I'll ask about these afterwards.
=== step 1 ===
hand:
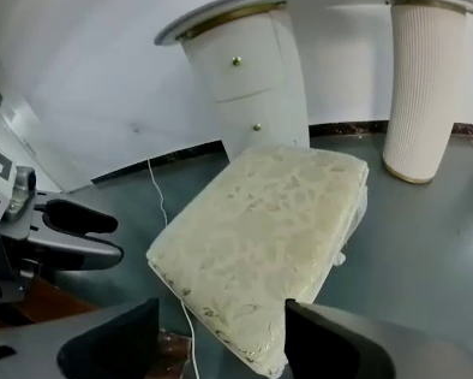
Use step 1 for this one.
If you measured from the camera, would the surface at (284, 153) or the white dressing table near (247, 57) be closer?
The surface at (284, 153) sits closer.

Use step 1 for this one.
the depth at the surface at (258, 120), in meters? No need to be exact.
Roughly 0.59 meters.

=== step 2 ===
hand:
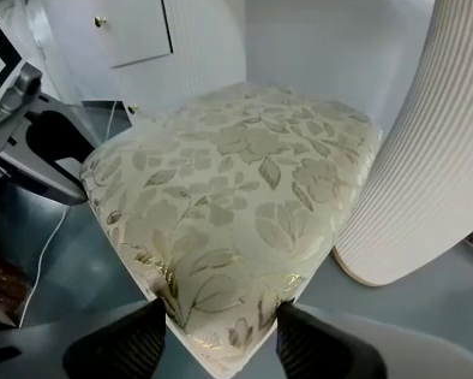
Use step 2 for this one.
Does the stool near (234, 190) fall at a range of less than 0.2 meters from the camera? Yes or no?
yes

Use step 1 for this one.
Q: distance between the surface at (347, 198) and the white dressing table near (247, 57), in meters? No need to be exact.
Best guess: 0.46 meters.

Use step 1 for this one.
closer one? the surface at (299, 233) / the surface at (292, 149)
That would be the surface at (299, 233).

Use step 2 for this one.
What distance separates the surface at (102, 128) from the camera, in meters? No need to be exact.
The camera is 1.19 meters from the surface at (102, 128).

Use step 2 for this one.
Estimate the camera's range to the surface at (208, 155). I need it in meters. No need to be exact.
Looks like 0.13 meters.

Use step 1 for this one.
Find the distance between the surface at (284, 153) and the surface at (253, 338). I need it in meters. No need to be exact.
Looks like 0.29 meters.

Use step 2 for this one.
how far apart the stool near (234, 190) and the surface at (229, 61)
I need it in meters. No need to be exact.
0.43 meters or so.

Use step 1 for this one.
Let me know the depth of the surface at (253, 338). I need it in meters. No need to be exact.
The surface at (253, 338) sits about 0.14 meters away.

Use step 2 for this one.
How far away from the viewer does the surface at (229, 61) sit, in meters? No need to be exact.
It's 0.40 meters away.

